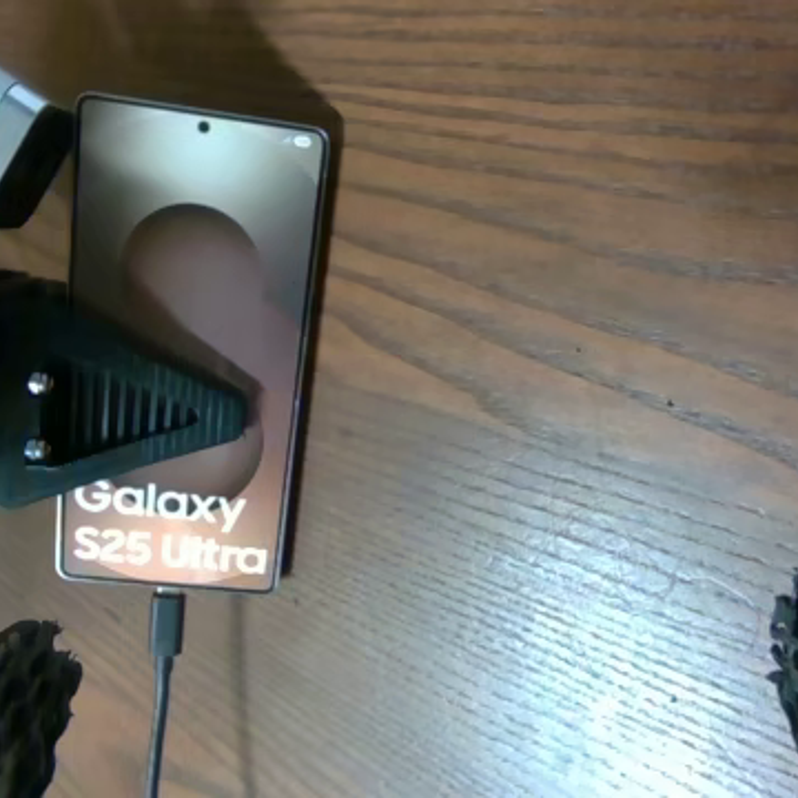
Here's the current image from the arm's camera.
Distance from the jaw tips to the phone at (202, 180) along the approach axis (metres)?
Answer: 0.165
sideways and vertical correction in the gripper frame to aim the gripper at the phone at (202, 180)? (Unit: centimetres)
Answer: left 6.2, up 3.8
